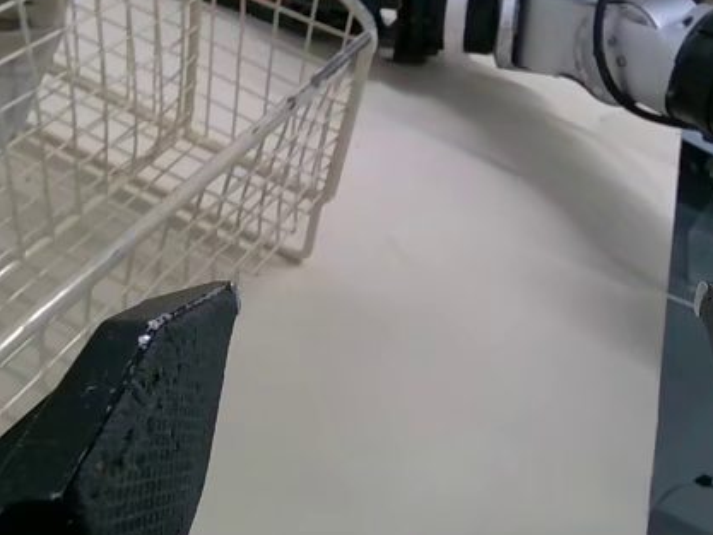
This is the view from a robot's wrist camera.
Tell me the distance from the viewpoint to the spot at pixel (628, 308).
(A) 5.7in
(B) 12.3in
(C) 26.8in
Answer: B
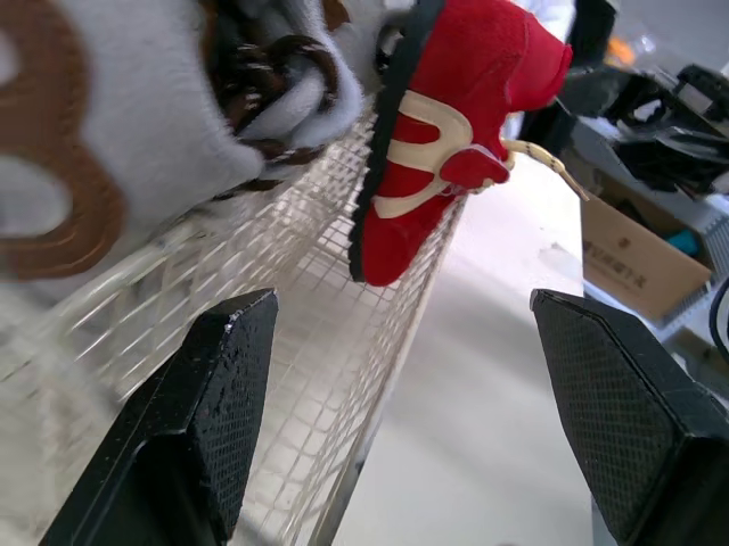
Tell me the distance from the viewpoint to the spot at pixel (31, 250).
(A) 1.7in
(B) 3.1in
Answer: B
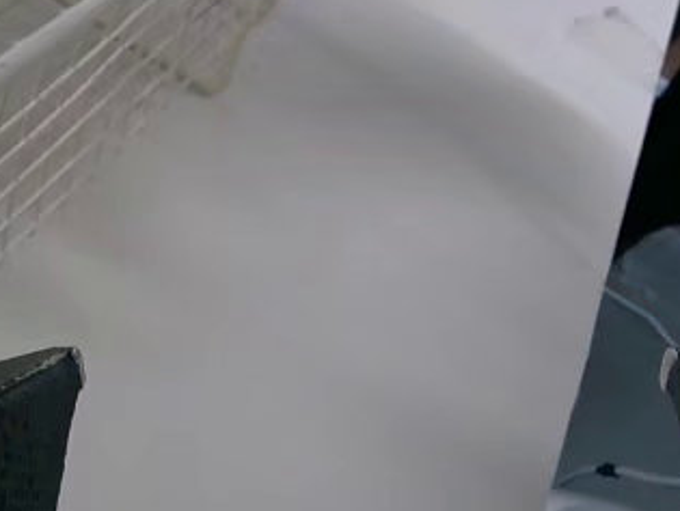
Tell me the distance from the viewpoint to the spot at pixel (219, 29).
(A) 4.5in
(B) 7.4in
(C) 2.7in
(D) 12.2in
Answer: D
